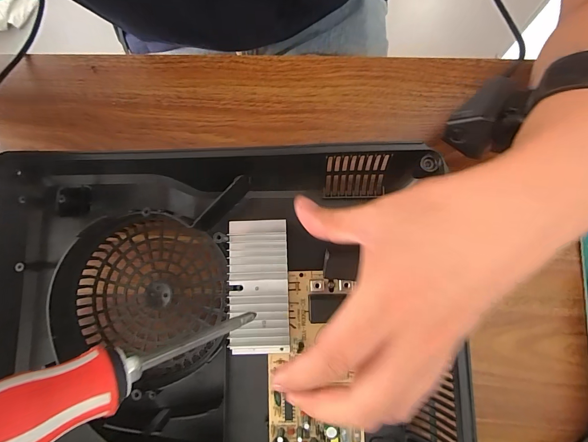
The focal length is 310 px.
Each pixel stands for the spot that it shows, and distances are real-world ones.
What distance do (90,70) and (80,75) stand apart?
1.1cm

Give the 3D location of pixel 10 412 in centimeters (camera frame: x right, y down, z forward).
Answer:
(-8.9, 6.0, 9.7)

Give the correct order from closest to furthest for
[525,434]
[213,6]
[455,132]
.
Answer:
[455,132]
[525,434]
[213,6]

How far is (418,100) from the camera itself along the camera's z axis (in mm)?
280

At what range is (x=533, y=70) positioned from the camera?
25.5cm

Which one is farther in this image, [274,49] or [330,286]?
[274,49]

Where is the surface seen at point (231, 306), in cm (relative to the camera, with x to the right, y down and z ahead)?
(-4.7, 6.5, 23.5)

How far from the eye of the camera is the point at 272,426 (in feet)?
0.777

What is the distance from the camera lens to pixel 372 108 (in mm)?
280

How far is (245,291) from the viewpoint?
0.776 feet

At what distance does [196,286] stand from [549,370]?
290mm

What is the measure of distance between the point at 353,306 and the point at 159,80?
0.881 feet

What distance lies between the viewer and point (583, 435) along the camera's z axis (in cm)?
24.0

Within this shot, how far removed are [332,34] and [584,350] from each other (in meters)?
0.389

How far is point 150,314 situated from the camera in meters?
0.253

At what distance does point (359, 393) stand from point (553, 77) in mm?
218

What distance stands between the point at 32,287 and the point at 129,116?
16.5cm

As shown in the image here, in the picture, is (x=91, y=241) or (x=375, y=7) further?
(x=375, y=7)

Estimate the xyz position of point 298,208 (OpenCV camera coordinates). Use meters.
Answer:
(0.003, -0.008, 0.201)

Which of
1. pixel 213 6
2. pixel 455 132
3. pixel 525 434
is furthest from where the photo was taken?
pixel 213 6

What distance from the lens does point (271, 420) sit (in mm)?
238

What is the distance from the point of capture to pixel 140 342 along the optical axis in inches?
9.81
